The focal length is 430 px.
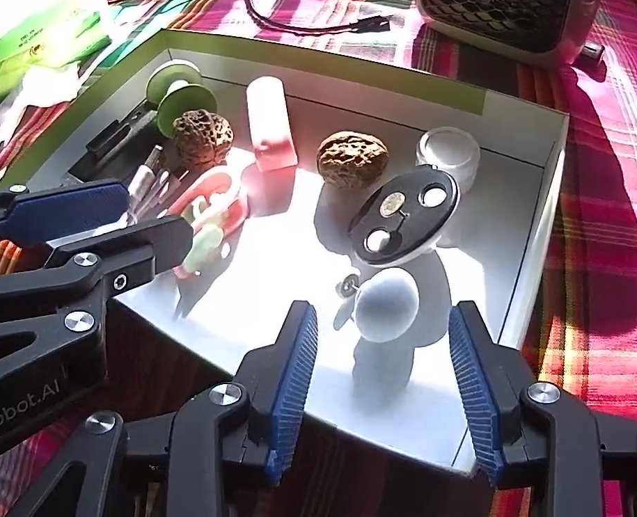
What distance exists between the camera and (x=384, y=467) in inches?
5.15

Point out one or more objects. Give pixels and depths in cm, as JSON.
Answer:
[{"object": "small white knob", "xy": [386, 305], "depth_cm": 13.7}]

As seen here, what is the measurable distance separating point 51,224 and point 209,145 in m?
0.081

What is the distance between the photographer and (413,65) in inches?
9.04

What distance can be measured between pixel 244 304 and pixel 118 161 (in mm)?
103

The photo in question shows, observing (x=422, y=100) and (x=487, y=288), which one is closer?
(x=487, y=288)

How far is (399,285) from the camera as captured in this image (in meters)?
0.138

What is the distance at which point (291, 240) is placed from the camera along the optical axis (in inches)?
7.02

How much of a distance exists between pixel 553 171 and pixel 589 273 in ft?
0.152

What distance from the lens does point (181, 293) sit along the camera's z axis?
172 millimetres

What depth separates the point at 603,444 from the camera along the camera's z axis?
6.4cm

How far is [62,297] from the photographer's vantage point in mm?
94

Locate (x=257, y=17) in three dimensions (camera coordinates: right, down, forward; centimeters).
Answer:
(-5.0, -17.6, 28.1)

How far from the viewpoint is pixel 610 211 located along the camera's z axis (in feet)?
0.540

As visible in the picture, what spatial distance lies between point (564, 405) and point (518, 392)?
11 millimetres

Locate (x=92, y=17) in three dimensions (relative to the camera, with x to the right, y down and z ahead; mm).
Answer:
(-196, -188, 277)

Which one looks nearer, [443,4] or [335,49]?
[443,4]

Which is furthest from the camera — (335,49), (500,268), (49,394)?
(335,49)
